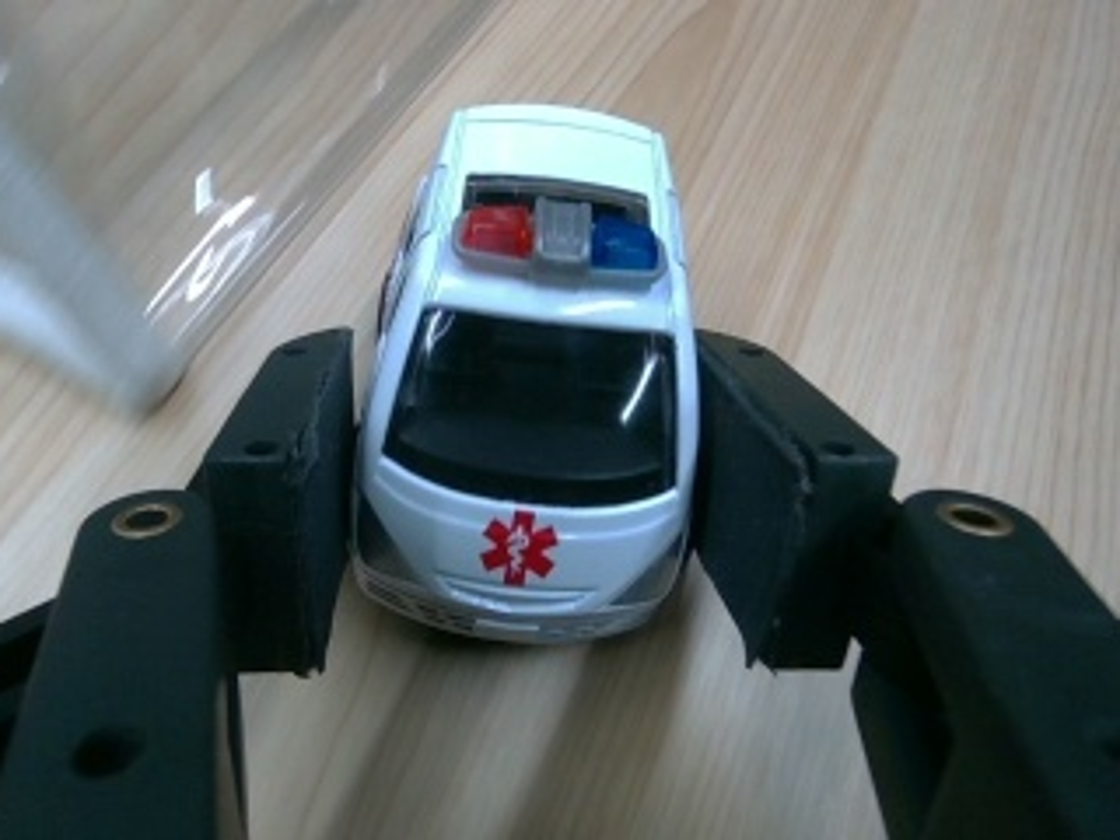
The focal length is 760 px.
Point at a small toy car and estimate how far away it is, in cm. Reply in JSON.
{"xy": [533, 400], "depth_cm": 8.8}
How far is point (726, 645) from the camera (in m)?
0.105
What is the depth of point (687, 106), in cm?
15.4
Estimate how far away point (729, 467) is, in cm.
8.5
